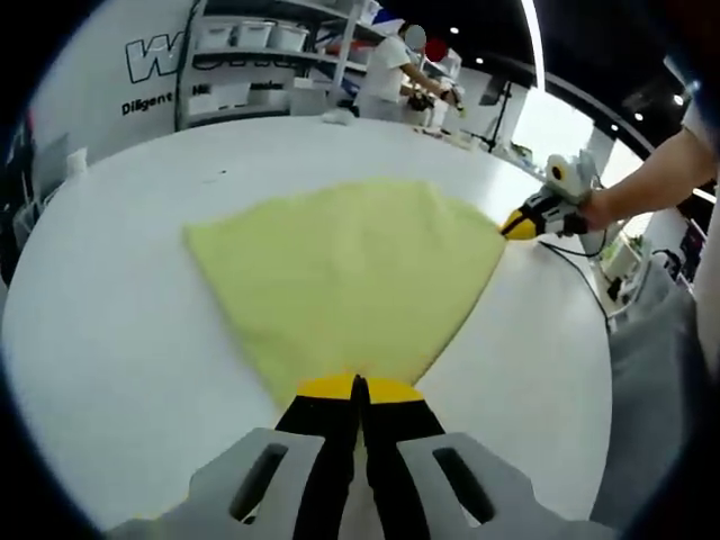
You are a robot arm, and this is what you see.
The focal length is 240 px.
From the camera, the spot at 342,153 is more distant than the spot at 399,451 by 0.399 m.
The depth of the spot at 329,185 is 0.307 m.
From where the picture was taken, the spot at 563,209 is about 0.263 m away.
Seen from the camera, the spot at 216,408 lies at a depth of 0.091 m.
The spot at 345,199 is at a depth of 0.275 m.
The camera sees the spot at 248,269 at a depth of 0.163 m.
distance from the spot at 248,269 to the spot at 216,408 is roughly 0.103 m
